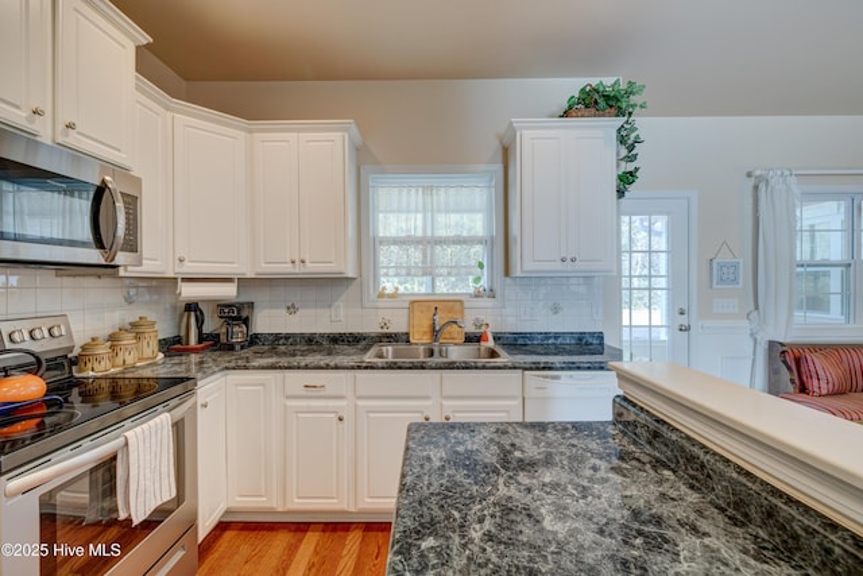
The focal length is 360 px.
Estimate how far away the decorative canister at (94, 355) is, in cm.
171.5
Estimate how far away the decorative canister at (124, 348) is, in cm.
186.2
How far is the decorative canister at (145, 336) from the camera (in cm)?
202.5
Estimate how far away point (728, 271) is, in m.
3.188
